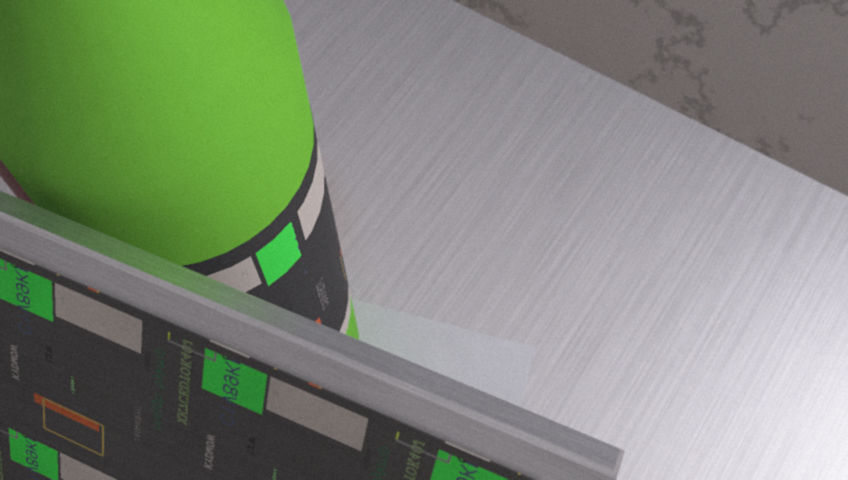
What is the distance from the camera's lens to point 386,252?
0.408 metres

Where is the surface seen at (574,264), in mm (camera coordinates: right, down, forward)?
(64, 10, 403)

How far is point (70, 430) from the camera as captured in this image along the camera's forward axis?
0.224m

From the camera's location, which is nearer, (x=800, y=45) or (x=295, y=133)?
(x=295, y=133)

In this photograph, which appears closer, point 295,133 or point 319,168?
point 295,133

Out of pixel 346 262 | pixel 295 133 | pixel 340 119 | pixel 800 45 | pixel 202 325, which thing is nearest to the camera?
pixel 202 325

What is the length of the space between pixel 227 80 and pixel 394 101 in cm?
24.5

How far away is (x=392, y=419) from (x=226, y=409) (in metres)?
0.039

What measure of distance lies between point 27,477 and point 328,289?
10.5 cm

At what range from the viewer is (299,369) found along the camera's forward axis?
7.37 inches

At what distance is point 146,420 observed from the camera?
0.212m

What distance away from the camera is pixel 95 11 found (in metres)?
0.180

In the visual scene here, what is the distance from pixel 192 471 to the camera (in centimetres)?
21.4

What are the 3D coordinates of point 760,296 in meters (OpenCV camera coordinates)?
(0.139, 0.023, 0.394)

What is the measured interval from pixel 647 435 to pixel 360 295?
5.05 inches

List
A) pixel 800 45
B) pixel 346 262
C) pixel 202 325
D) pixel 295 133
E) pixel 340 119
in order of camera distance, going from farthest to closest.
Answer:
pixel 800 45, pixel 340 119, pixel 346 262, pixel 295 133, pixel 202 325

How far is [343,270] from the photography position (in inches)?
12.93

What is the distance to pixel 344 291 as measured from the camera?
33.2 centimetres

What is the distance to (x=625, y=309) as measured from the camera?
1.289 ft

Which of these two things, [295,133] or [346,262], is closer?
[295,133]

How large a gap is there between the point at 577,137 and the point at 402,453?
0.892ft

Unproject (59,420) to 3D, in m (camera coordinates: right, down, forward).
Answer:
(-0.086, 0.042, 0.224)

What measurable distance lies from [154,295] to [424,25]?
0.302m
